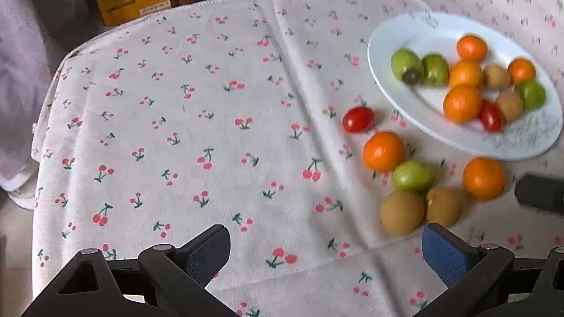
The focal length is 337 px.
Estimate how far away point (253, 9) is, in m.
0.349
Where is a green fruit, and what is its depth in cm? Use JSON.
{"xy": [412, 177], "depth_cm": 21.1}
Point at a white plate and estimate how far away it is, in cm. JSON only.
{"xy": [538, 142], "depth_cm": 24.7}
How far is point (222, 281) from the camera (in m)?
0.177
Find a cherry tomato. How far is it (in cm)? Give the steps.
Position in the image: (357, 119)
Edge pixels: (342, 120), (375, 120)
Size in the image = 375 - 342 = 33 px
True size ~ 2.5 cm
Distance = focal length * true size / size in the image = 337 * 2.5 / 33 = 25.5 cm
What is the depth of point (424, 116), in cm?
25.5
